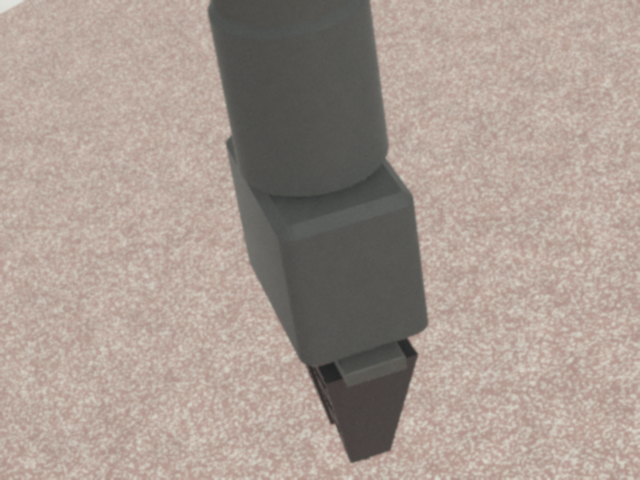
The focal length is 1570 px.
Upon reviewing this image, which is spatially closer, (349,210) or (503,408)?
(349,210)

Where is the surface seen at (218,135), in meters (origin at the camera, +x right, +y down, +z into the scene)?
(-0.217, -0.224, 3.375)

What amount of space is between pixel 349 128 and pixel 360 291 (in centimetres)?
5.8

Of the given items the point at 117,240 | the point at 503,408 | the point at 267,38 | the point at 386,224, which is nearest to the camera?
the point at 267,38

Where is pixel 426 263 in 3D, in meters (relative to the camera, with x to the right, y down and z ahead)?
(0.182, 0.040, 2.691)

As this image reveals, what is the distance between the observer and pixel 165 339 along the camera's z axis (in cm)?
271.6

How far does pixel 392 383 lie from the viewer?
572 mm

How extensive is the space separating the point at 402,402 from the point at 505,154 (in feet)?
7.844

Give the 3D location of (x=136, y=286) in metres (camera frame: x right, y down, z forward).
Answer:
(-0.339, 0.086, 2.905)

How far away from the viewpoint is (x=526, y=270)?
8.484 feet

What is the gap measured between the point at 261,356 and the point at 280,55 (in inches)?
82.97

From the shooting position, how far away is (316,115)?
1.667 feet

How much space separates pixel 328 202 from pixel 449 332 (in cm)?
198.4

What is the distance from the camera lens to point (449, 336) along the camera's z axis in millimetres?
2485

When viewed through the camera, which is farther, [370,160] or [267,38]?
[370,160]

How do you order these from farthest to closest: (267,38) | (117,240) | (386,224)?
(117,240) → (386,224) → (267,38)

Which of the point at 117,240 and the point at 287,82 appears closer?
the point at 287,82

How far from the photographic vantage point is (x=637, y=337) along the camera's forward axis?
7.695ft

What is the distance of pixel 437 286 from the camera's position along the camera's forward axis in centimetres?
261.9

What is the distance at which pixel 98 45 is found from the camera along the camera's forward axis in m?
4.053

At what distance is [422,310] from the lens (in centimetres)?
55.2

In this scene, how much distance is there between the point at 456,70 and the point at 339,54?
2851mm

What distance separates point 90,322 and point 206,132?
2.307ft
